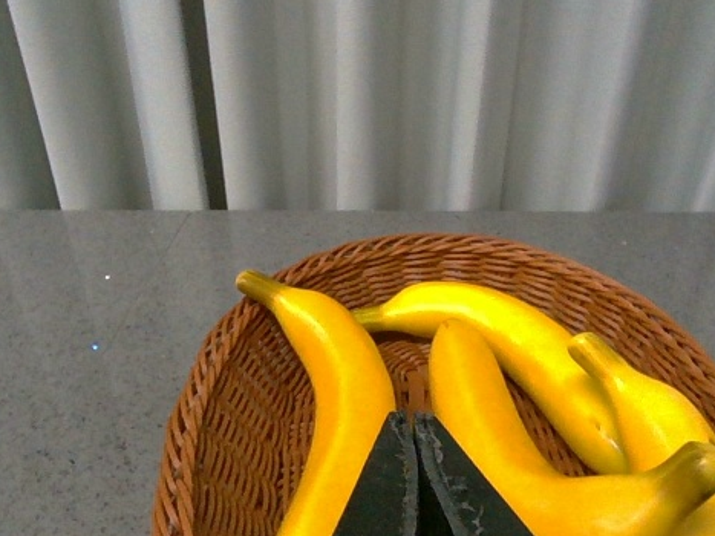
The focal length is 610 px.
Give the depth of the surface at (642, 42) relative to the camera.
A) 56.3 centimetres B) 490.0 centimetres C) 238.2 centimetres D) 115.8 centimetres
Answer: A)
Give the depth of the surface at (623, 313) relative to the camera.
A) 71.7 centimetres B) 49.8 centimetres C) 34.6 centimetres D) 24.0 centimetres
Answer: C)
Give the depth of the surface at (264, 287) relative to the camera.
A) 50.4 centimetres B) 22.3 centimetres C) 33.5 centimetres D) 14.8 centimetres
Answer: C)
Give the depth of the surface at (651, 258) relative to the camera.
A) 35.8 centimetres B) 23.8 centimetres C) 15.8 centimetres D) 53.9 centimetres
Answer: D)
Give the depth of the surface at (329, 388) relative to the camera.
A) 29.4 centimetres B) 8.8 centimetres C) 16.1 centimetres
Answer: A)
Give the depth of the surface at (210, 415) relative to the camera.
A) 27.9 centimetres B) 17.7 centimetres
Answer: A)
